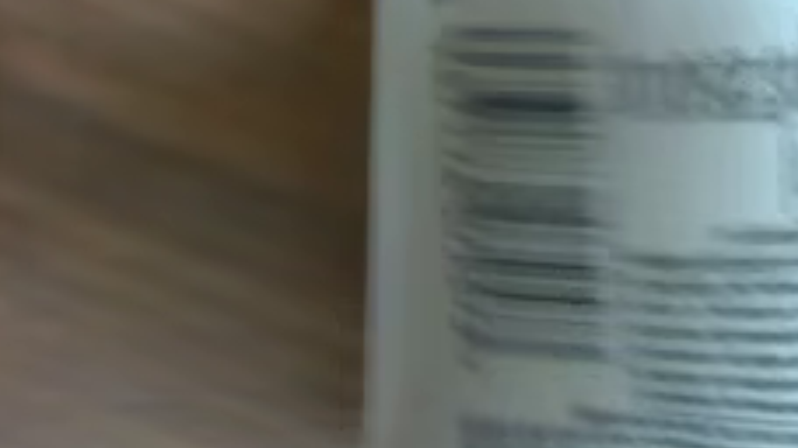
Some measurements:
Please tell me how long the barcode at x=526, y=239 is.
Answer:
1.1 in.
